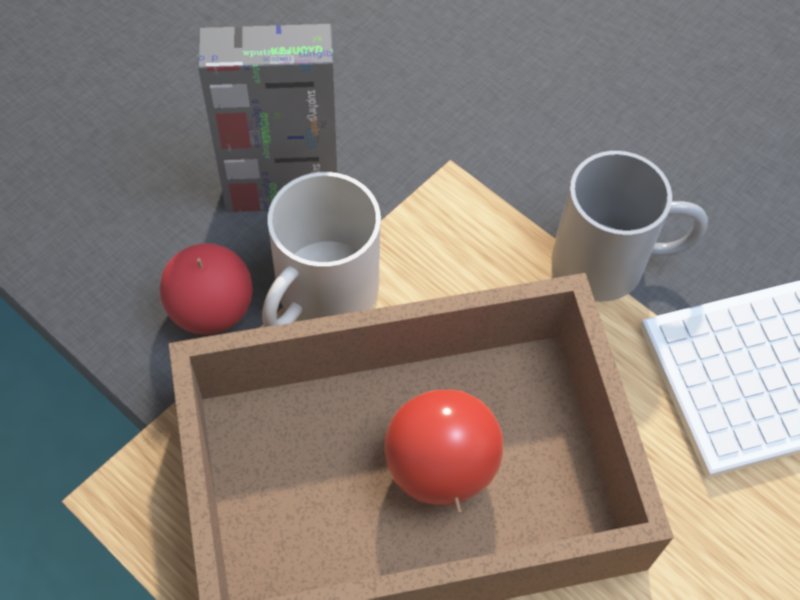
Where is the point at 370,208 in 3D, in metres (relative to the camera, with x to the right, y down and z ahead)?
(-0.022, -0.067, 0.823)

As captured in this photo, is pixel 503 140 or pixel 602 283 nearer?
pixel 602 283

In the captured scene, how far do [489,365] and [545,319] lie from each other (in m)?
0.056

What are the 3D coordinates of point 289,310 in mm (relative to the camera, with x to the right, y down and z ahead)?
(-83, 8, 842)

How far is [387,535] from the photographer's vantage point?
0.783 m

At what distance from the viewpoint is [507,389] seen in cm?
84.0

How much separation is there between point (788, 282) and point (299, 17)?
0.489m

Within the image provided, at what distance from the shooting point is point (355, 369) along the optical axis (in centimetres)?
83.9

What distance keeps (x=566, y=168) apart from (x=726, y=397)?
24.2 centimetres

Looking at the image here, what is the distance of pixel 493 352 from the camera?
855mm

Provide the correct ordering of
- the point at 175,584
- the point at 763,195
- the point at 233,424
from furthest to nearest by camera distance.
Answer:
the point at 763,195 > the point at 233,424 > the point at 175,584

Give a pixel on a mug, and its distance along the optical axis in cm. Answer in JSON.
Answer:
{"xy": [323, 234], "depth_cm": 89.0}

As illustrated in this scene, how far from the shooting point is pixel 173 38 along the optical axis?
100.8cm

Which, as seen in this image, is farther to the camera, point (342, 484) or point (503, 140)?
point (503, 140)

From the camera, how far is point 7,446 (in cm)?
180.4

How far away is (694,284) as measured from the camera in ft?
2.935

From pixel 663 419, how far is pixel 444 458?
0.647 feet

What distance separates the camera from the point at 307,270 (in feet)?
2.595
